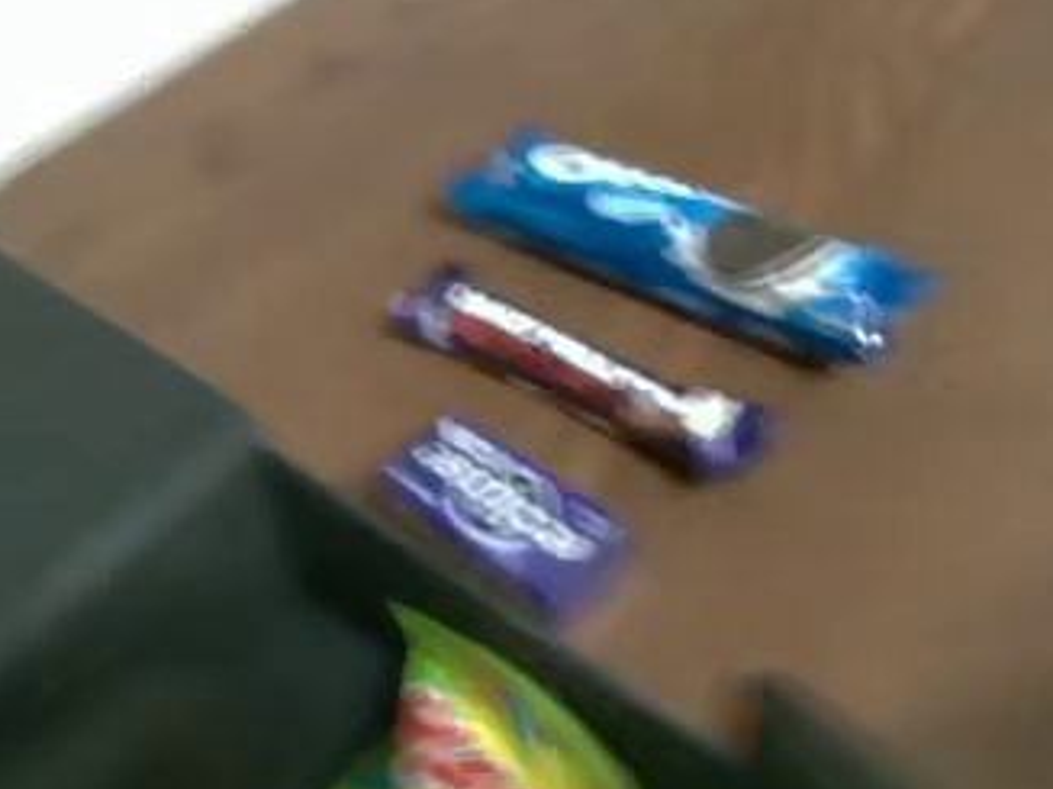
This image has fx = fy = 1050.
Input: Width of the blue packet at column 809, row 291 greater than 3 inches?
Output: No
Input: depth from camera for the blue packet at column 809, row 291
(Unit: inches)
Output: 14.5
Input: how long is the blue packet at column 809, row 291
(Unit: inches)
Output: 7.2
